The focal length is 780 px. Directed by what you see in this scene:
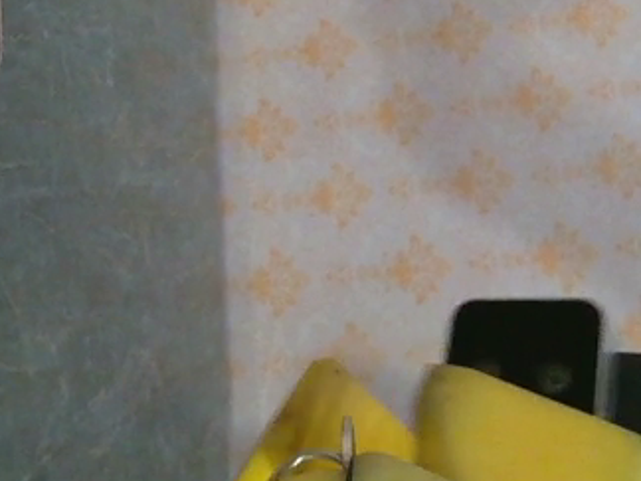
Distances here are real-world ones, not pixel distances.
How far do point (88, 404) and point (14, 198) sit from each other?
107mm

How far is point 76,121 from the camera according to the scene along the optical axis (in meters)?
0.382

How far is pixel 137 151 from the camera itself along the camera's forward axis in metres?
0.465

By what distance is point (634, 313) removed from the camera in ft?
2.088

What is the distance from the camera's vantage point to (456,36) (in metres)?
0.704

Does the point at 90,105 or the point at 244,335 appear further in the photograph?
the point at 244,335

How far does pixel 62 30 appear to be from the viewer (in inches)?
14.79

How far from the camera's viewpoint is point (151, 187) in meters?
0.483

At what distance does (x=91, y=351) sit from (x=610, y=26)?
0.540 m

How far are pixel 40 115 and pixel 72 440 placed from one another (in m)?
0.144

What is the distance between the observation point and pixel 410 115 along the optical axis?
2.287 ft

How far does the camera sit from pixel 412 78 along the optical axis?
703 millimetres

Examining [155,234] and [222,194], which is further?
[222,194]

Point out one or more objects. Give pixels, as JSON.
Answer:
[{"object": "small silvery key", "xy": [347, 442]}]

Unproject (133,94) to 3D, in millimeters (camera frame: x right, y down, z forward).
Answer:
(-111, -88, 465)

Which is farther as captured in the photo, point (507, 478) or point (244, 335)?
point (244, 335)

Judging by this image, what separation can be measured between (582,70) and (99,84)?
0.446 meters

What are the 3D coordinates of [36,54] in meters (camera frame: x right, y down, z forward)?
(-0.126, -0.083, 0.346)
